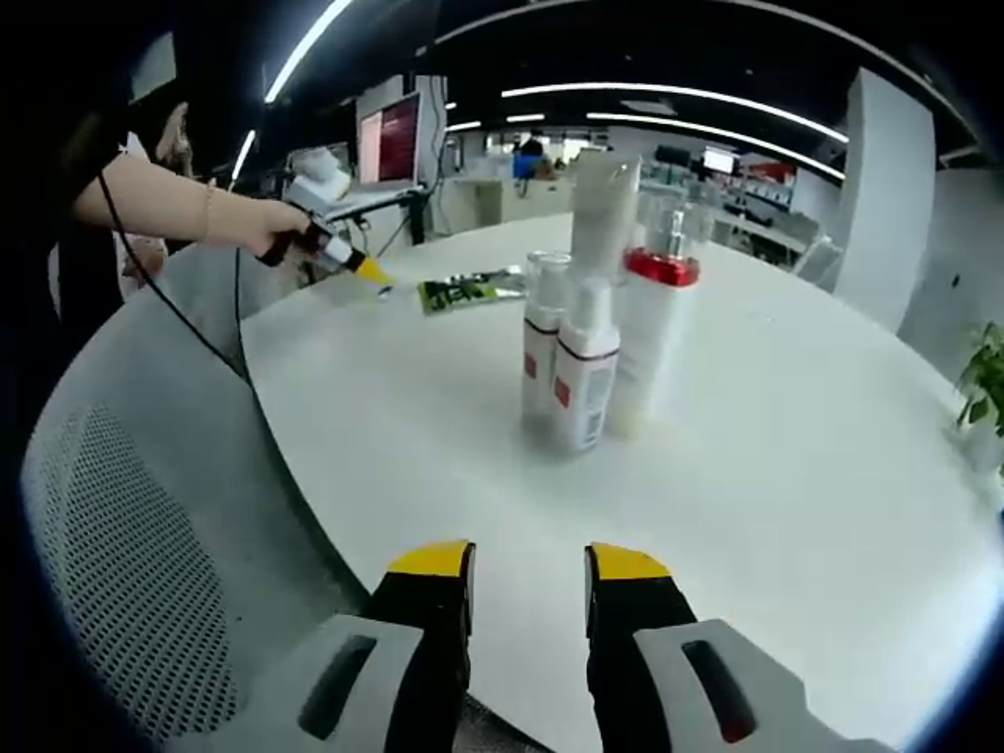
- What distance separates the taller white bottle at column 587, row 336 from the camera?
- The depth of the taller white bottle at column 587, row 336 is 16.3 cm.
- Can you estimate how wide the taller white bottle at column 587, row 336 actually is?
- The taller white bottle at column 587, row 336 is roughly 3.3 cm across.
